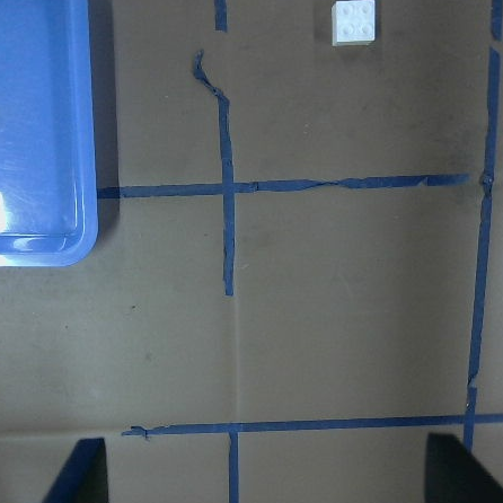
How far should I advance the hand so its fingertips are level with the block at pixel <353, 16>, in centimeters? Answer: 29.8
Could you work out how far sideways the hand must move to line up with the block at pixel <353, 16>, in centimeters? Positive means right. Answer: 9.3
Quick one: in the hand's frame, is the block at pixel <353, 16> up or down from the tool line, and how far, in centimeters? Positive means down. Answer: -22.6
